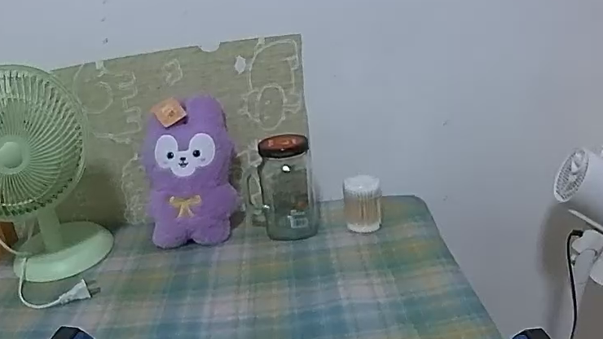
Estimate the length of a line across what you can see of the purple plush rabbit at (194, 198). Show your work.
Real size ≈ 18.7 cm
Endpoints: (182, 120), (201, 244)
Size in the image = sqrt((201 - 182)^2 + (244 - 120)^2) = 125 px
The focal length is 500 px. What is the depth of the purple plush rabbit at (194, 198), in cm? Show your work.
Distance = focal length * real size / size in the image = 500 * 18.7 / 125 = 74.8 cm
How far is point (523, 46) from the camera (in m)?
0.757
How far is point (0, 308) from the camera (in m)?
0.610
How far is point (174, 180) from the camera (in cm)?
71.2
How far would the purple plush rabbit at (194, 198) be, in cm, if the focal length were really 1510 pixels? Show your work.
Distance = focal length * real size / size in the image = 1510 * 18.7 / 125 = 225.9 cm
